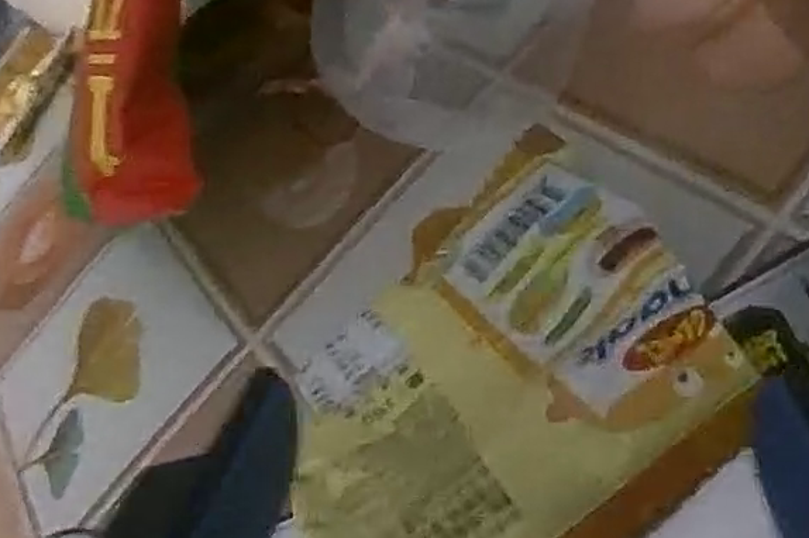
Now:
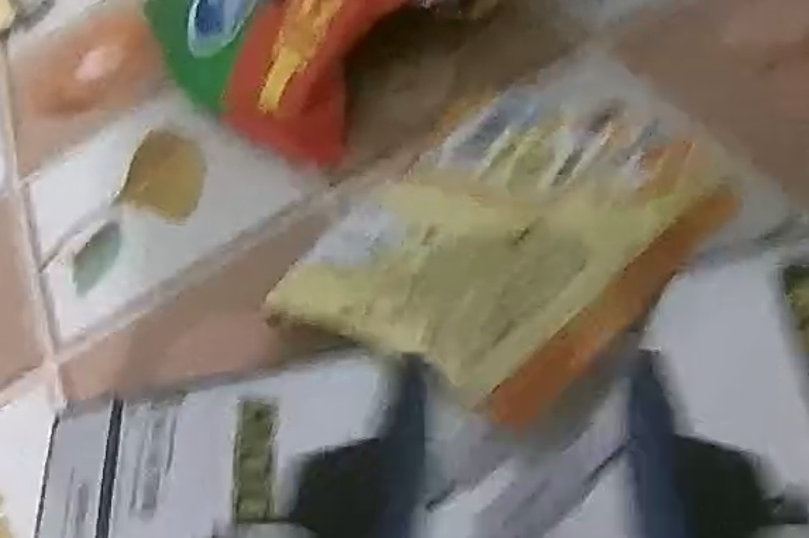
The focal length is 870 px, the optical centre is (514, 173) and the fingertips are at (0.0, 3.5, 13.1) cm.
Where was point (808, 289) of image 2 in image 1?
[773, 335]
